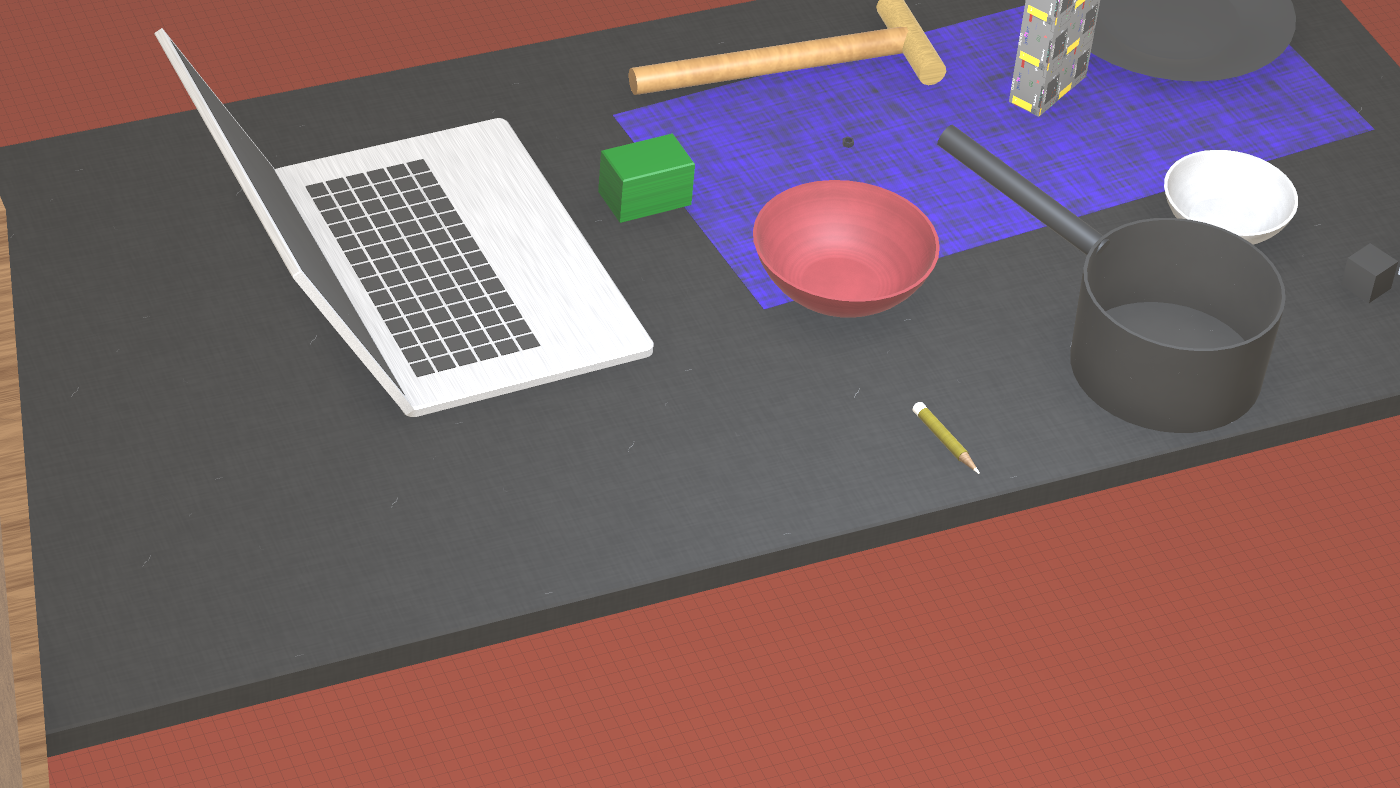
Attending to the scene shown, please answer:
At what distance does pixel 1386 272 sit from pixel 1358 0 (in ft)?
4.970

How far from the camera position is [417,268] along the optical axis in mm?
3049

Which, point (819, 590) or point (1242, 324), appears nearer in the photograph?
point (1242, 324)

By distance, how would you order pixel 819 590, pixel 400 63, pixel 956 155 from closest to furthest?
pixel 956 155
pixel 819 590
pixel 400 63

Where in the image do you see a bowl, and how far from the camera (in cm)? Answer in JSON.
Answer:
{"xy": [1231, 193], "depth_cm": 321.5}

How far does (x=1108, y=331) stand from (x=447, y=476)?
22.01 inches

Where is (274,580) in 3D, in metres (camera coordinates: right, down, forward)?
(-0.332, 0.146, 2.784)

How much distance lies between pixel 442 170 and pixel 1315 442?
122.8 centimetres

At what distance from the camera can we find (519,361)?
2.973m

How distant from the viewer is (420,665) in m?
3.594

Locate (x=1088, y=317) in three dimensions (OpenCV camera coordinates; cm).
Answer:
(32.4, -6.4, 297.3)

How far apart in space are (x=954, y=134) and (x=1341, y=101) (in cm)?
47.6

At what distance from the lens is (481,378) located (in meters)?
2.954

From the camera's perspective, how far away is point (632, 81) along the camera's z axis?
3.263 m

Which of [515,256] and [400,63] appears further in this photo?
[400,63]

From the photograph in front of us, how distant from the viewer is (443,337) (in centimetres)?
298.8

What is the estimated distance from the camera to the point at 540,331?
300.3 centimetres

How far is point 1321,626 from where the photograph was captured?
12.234 feet

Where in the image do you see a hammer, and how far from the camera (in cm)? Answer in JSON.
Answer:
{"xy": [802, 56], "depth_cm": 329.6}
